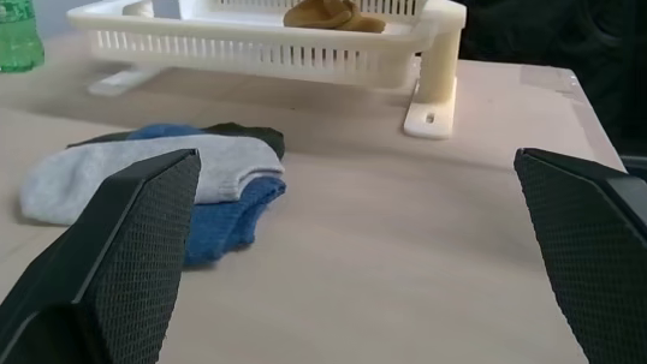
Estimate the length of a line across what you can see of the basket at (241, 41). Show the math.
Actual size ≈ 37.5 cm
Edges: (72, 23), (456, 65)
Size in the image = √((456 - 72)² + (65 - 23)²) = 386 px
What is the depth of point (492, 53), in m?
0.841
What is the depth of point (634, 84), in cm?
81.9
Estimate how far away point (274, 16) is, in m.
0.642
